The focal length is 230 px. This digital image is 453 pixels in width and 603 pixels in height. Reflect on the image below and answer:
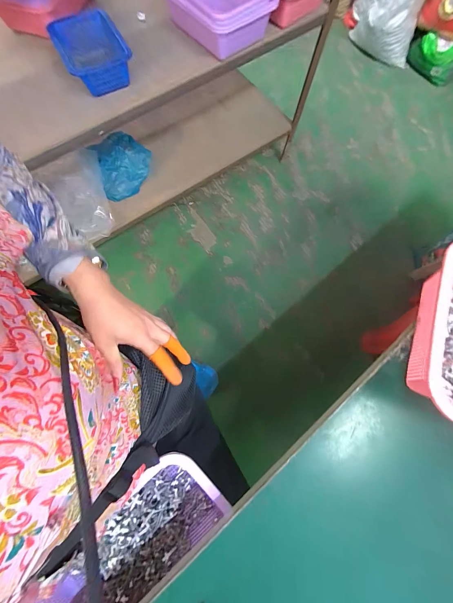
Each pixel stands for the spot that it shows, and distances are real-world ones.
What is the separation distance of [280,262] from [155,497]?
1.010m

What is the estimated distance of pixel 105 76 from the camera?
609 mm

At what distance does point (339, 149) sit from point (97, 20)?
1232mm

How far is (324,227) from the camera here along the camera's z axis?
3.978ft

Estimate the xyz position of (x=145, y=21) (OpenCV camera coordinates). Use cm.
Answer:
(-24.2, -84.2, 70.4)

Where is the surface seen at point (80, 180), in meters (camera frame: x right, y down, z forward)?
(-0.591, -0.492, 0.950)

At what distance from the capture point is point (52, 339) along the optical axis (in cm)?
17.8

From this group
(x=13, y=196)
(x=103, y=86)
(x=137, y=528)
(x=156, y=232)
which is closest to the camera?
(x=13, y=196)

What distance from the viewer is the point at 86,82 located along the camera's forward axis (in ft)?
1.947

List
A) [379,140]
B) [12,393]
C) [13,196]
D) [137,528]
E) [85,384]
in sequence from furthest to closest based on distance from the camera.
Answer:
[379,140] → [137,528] → [13,196] → [85,384] → [12,393]

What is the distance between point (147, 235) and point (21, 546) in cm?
118.1

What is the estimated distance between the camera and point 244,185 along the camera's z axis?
1279mm

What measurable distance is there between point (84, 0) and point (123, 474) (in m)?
1.292

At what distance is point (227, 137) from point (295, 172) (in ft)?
1.453

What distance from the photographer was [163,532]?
357 millimetres

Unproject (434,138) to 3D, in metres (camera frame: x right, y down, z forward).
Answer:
(1.222, -0.958, 1.378)

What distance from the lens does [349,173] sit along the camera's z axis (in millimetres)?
1289

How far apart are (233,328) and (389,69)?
195.0 cm

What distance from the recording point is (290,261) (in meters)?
1.163

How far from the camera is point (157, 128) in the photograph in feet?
3.544

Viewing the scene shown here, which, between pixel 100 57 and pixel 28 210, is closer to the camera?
pixel 28 210

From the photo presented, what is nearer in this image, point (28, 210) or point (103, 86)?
point (28, 210)

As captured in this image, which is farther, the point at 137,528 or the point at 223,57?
the point at 223,57
